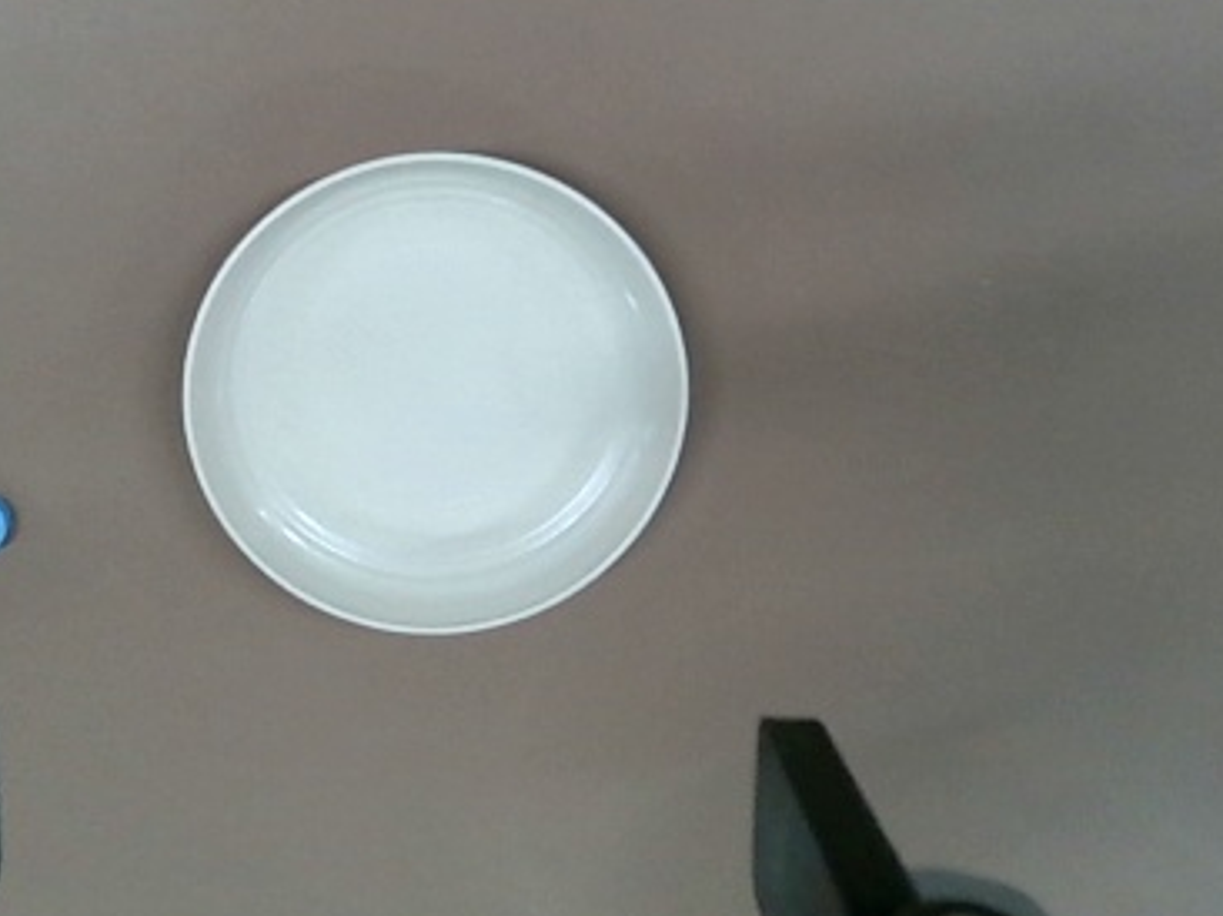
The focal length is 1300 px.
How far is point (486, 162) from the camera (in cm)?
49.1
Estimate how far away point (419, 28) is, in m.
0.498
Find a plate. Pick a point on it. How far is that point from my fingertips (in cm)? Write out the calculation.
Where the fingertips would meet: at (387, 747), depth ≈ 16.4 cm
Plate: at (439, 362), depth ≈ 52.6 cm
Forward = object depth − fingertip depth = 52.6 − 16.4 = 36.2 cm
Right of the fingertips ≈ -0.3 cm
Down from the fingertips ≈ -2.5 cm
Total distance = √(forward² + right² + down²) = √(36.2² + (-0.3)² + (-2.5)²) = 36.3 cm
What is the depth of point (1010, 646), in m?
0.571
